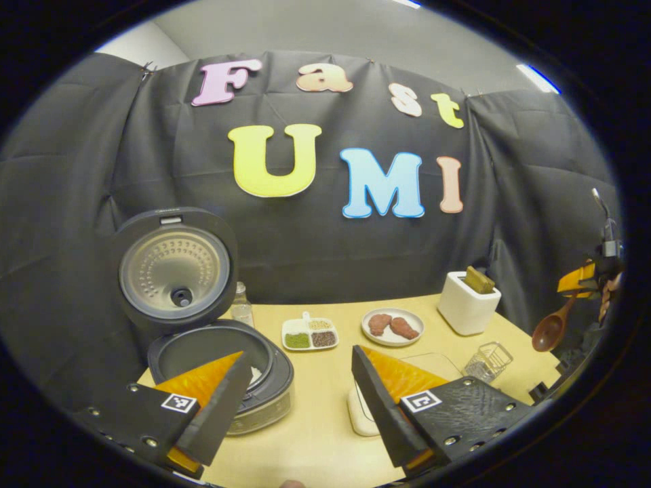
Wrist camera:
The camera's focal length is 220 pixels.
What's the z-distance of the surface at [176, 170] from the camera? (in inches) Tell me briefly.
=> Estimated at 26.5 inches.
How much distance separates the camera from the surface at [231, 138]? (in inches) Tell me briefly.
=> Roughly 27.7 inches from the viewpoint.
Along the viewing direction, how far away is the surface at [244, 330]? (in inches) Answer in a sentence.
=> That's 15.7 inches.
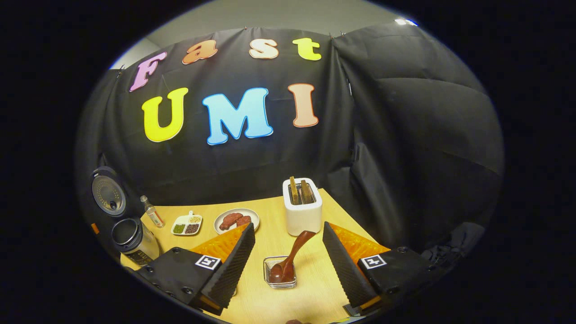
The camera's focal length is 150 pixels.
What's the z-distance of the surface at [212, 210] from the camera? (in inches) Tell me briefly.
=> Estimated at 24.5 inches.
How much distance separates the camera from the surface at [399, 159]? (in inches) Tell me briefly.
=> Roughly 23.6 inches from the viewpoint.
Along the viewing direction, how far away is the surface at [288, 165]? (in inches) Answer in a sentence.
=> That's 33.0 inches.
